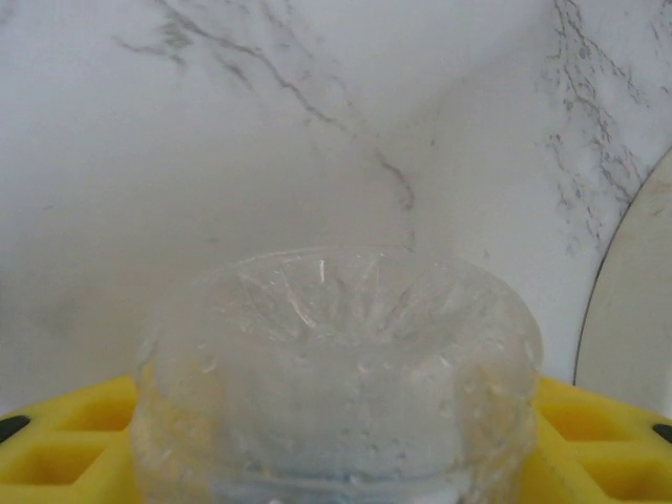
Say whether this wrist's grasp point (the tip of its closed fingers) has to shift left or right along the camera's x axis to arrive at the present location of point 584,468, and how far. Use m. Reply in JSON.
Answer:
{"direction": "right", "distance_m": 0.033}

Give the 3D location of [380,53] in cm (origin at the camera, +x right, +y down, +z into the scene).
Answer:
(1.2, -5.1, 10.6)

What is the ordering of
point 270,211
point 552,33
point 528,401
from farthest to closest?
point 552,33 → point 270,211 → point 528,401

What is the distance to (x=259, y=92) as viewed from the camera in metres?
0.096

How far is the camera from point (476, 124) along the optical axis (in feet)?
0.395

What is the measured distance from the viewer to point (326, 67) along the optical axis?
0.332 ft

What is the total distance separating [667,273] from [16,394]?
0.590ft

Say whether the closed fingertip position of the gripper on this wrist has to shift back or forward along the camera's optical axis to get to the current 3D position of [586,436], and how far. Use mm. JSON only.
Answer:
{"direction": "back", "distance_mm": 30}

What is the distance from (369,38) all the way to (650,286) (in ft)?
0.388

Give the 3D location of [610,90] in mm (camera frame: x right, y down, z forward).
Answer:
(95, -55, 139)

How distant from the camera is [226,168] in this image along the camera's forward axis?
0.096 metres

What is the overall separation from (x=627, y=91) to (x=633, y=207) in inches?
1.60

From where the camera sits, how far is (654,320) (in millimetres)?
129

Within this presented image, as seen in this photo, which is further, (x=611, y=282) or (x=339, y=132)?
(x=611, y=282)

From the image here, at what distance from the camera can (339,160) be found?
106 mm

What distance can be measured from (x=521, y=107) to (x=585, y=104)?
0.028 metres

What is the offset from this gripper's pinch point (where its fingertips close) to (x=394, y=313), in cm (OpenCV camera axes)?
(1.6, -1.2, 2.1)

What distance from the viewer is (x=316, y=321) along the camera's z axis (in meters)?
0.109

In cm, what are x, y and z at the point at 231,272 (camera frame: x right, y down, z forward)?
(-2.5, 0.5, 10.0)

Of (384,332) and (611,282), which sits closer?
(384,332)

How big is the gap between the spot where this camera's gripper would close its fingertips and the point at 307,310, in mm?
21

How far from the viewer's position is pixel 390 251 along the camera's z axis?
0.379 ft

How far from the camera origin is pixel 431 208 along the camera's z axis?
0.389ft

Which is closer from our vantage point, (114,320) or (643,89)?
(114,320)

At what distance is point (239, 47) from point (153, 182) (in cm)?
3.6

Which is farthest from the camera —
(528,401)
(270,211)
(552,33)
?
(552,33)
